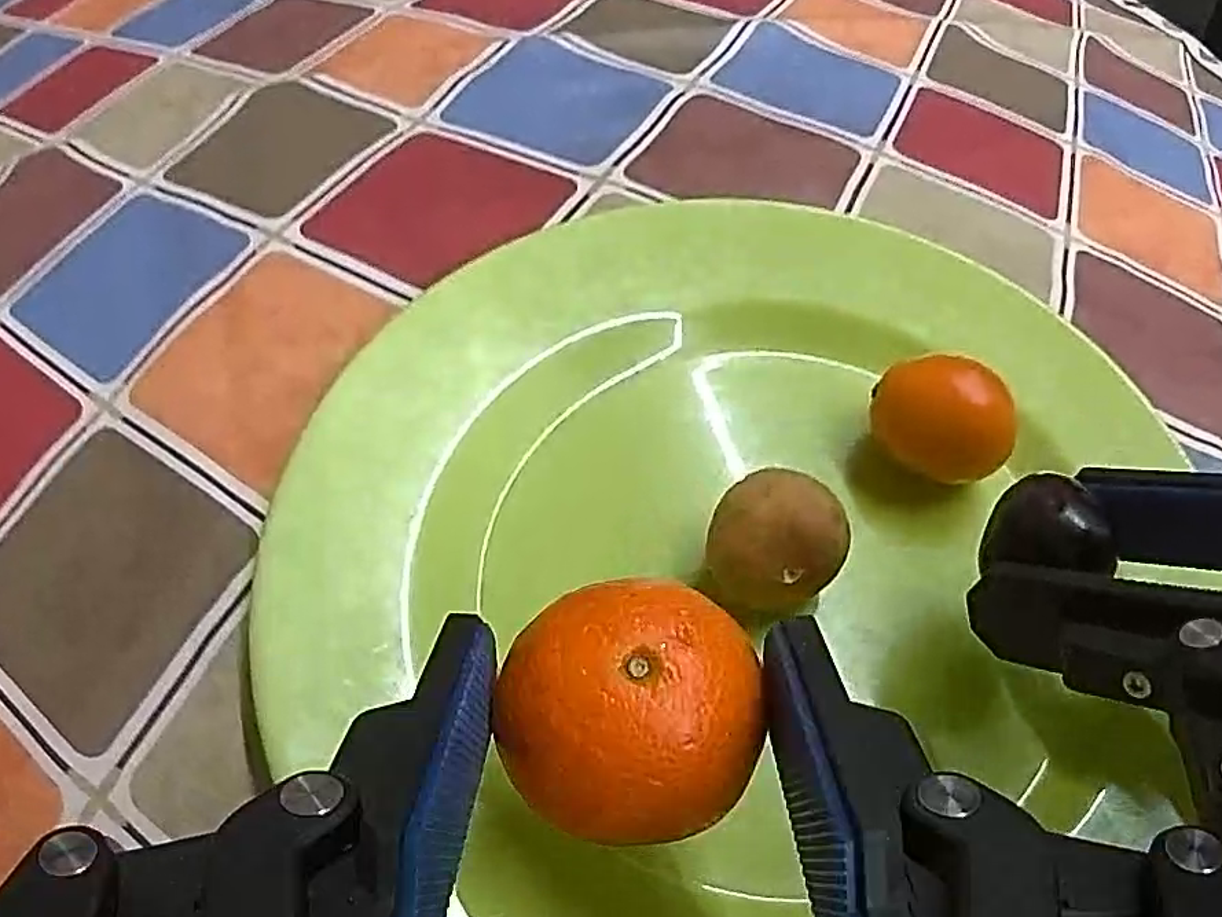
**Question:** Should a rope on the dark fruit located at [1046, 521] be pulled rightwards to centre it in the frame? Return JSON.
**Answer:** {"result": "no"}

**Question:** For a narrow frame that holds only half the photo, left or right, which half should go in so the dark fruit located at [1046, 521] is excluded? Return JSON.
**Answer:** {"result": "left"}

